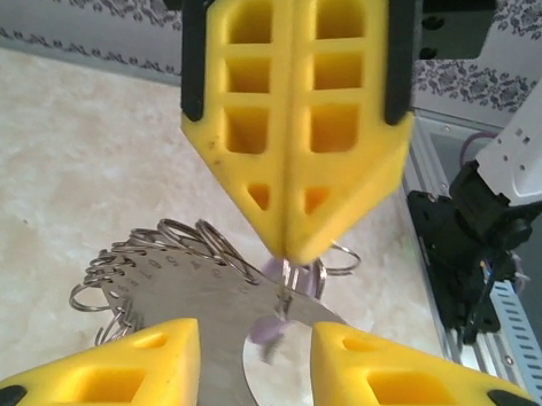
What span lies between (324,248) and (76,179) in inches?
17.78

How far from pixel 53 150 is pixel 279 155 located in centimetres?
48.7

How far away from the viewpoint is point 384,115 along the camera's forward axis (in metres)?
0.09

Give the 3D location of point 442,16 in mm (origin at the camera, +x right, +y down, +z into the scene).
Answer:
(51, -55, 131)

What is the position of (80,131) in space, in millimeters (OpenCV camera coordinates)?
(-233, -88, 541)

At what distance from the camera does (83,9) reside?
648 millimetres

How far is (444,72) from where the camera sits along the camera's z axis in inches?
29.16

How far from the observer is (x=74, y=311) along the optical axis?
40.3cm

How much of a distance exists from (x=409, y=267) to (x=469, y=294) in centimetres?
7.1

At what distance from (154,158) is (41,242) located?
167mm

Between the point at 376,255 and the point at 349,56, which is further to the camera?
the point at 376,255

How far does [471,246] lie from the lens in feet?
1.70

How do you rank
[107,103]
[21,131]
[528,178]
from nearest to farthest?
[528,178] < [21,131] < [107,103]

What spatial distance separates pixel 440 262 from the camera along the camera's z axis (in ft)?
1.82

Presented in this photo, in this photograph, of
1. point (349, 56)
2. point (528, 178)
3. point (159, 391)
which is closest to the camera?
point (159, 391)

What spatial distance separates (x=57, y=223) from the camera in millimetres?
453

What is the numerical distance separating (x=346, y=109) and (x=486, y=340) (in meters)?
0.51

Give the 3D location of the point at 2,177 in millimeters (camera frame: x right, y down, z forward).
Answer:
(-286, -27, 467)

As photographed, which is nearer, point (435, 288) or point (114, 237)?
point (114, 237)

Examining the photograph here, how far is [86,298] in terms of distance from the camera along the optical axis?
414 millimetres

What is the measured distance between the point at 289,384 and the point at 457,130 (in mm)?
555

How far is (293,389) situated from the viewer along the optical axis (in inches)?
16.46
